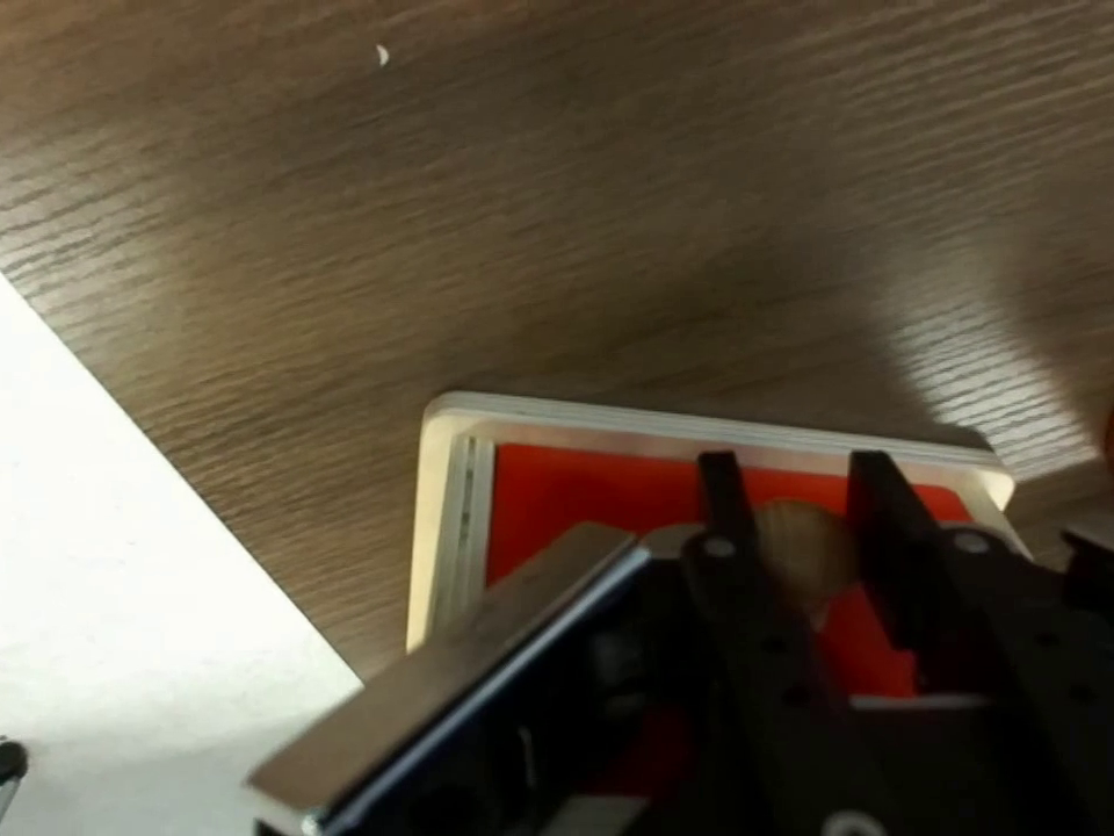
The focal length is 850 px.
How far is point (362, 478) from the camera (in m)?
0.211
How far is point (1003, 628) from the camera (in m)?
0.099
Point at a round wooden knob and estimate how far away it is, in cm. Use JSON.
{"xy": [803, 552], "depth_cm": 15.4}
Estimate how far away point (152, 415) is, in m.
0.196
